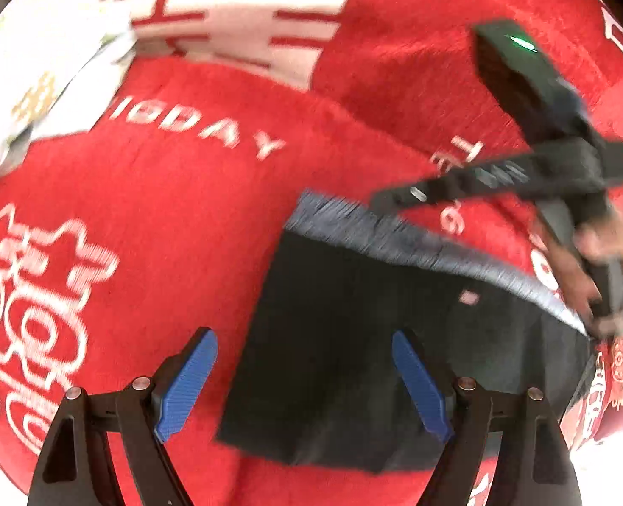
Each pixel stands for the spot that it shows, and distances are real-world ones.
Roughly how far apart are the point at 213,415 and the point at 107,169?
17.6cm

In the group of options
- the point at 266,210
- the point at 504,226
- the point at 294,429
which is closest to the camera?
the point at 294,429

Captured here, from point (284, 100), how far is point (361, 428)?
270mm

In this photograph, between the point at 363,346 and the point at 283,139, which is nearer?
the point at 363,346

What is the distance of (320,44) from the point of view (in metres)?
0.183

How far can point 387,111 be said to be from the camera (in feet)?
0.759

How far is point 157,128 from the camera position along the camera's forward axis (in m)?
0.159

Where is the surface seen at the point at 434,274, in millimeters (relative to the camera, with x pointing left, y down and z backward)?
(-91, 15, -179)

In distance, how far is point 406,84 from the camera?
0.198 metres

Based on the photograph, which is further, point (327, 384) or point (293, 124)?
point (293, 124)

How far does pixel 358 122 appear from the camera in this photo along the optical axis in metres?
0.243

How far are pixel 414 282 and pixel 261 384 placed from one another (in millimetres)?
121

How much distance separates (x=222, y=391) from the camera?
0.129 meters

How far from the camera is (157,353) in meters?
0.119

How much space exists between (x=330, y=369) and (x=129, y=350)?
117mm

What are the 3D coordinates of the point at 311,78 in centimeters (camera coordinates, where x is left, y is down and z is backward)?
(-0.1, -18.0, -22.6)

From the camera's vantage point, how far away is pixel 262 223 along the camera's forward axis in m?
0.176

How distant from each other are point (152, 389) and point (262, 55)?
281mm

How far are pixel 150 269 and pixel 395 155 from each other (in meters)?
0.238

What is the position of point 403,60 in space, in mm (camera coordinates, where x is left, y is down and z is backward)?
(-83, -172, -177)

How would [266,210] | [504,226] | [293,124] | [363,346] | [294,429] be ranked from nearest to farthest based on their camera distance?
[294,429], [363,346], [266,210], [293,124], [504,226]

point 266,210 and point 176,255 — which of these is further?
point 266,210

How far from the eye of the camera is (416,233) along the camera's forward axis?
18.6cm
